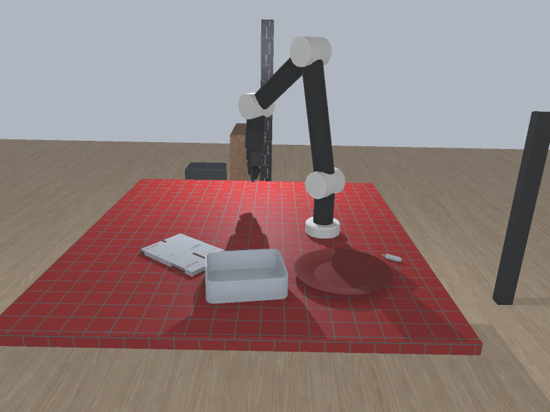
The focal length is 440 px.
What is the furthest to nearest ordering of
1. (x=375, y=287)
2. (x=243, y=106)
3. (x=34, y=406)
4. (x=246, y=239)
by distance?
(x=34, y=406) → (x=243, y=106) → (x=246, y=239) → (x=375, y=287)

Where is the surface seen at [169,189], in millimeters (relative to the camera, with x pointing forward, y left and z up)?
(1645, 391, 60)

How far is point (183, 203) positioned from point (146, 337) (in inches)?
28.90

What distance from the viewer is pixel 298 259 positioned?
3.558 feet

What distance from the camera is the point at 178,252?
1.126 m

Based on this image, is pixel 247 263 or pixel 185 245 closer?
pixel 247 263

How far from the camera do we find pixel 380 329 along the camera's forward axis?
85.1 cm

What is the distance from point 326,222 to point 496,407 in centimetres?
89.7

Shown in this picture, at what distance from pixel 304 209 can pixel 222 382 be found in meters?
0.685

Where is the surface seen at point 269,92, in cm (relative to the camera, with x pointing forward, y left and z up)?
(127.4, 1.7, 32.6)

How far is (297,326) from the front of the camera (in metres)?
0.856

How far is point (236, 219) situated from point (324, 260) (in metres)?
0.375

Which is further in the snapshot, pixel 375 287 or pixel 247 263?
pixel 247 263

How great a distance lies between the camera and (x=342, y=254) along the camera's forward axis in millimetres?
1130

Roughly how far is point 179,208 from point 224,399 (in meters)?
0.664

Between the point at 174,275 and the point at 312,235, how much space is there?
1.344 ft

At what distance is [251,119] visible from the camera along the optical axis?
134.9 centimetres

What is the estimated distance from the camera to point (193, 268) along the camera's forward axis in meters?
1.044

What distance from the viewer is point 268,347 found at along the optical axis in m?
0.826

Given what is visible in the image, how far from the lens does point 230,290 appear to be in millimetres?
922

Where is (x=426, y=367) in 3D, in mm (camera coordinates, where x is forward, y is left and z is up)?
(1668, -570, -608)

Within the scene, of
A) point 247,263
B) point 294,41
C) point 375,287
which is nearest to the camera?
point 375,287
